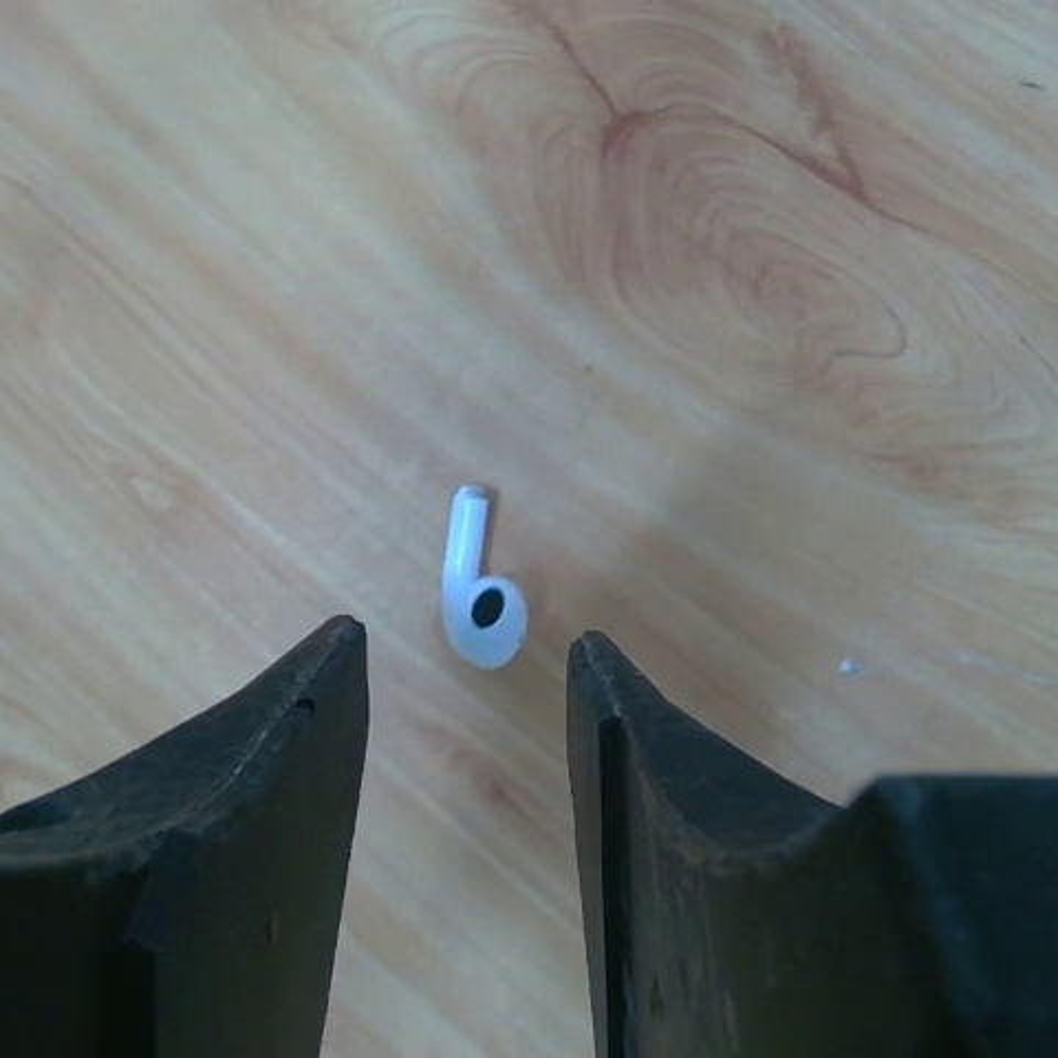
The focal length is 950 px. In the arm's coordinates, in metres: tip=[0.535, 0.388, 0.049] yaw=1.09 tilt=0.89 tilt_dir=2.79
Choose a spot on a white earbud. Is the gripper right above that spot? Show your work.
White earbud: pixel (481, 598)
Going straight down, the gripper lands at: (489, 623)
Gap right in the image ≈ -0.002 m
Gap up in the image ≈ 0.004 m
Image right, in the arm's axes = (cos(yaw), sin(yaw)) = (cos(1.09), sin(1.09)) = (0.462, 0.887)
Image up, in the arm's axes = (-sin(yaw), cos(yaw)) = (-0.887, 0.462)
Move = gap right × image right + gap up × image up = -0.002 × (0.462, 0.887) + 0.004 × (-0.887, 0.462) = (-0.004, 0.000) m
Target = tip + move = (0.535, 0.388) + (-0.004, 0.000) = (0.531, 0.388) m
Length of the move = √((-0.004)² + 0.000²) = 0.004 m
Lined up (within 0.02 m)? 0.004 < 0.02, so yes
